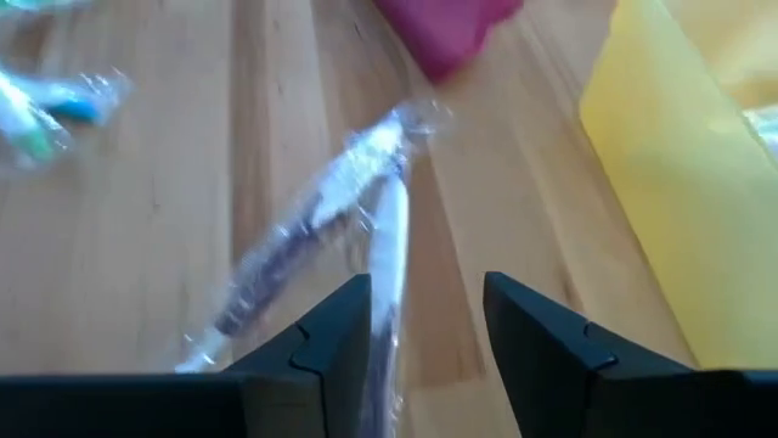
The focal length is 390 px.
**How far in front of the end effector tip, along its axis, is the wrapper located at <46, 105>? Tell me briefly.**
Approx. 0.078 m.

**how far left-right is the yellow bin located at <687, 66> relative to the hand
Tell me briefly.**
For the yellow bin: 0.081 m to the right.

**how much do we shift the wrist sideways to center the fingers on the wrapper located at <46, 105>
Tell me briefly.**
Close to 0.162 m to the left.

**Up or down in my own frame, to aim at the wrapper located at <46, 105>? Tell me briefly.**
Needs to go up.

**how far is the yellow bin in front of gripper along the direction its pointing
Tell me briefly.**
I'd say 0.037 m.

